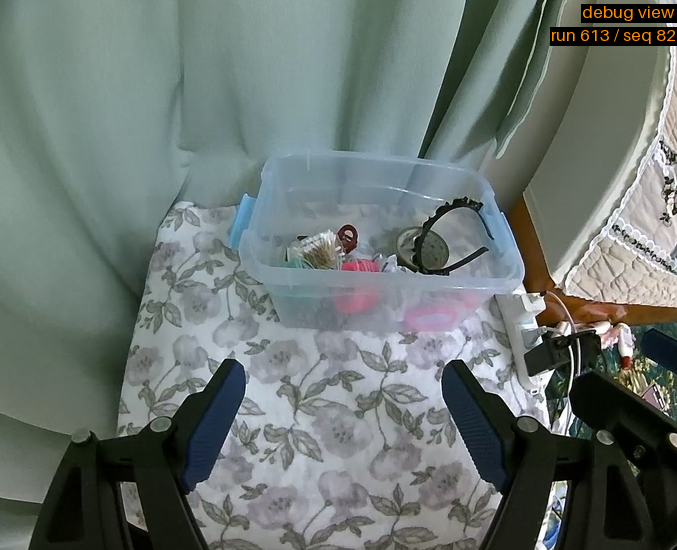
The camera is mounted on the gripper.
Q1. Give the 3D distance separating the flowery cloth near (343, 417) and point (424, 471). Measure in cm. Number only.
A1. 13

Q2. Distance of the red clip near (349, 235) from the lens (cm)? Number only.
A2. 50

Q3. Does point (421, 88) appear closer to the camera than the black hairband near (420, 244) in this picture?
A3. yes

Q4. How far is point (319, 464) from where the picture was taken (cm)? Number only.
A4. 31

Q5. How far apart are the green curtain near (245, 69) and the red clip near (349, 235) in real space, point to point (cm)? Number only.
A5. 31

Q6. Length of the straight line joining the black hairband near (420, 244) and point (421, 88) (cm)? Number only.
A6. 23

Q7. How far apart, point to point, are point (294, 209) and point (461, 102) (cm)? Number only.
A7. 29

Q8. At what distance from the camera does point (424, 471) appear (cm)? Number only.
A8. 31

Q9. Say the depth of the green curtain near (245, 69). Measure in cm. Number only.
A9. 29

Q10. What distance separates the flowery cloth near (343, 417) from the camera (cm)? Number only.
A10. 35

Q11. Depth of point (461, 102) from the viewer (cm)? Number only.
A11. 33

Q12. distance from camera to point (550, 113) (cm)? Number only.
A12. 33

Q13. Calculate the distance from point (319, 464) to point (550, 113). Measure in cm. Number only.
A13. 59

